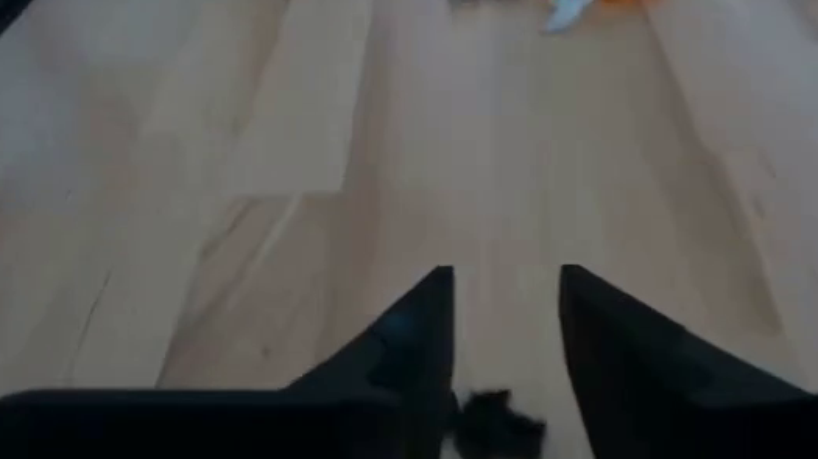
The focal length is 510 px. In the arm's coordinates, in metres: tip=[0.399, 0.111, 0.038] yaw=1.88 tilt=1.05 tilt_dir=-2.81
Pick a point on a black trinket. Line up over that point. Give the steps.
Black trinket: pixel (496, 427)
Spot straight below the gripper: (500, 363)
Gap right in the image ≈ -0.002 m
Gap up in the image ≈ -0.017 m
Image right, in the arm's axes = (cos(yaw), sin(yaw)) = (cos(1.88), sin(1.88)) = (-0.304, 0.953)
Image up, in the arm's axes = (-sin(yaw), cos(yaw)) = (-0.953, -0.304)
Move = gap right × image right + gap up × image up = -0.002 × (-0.304, 0.953) + (-0.017) × (-0.953, -0.304) = (0.017, 0.003) m
Goal = tip + move = (0.399, 0.111) + (0.017, 0.003) = (0.416, 0.114) m
Distance to move = √(0.017² + 0.003²) = 0.017 m
Lined up already (within 0.02 m)? 0.017 < 0.02, so yes
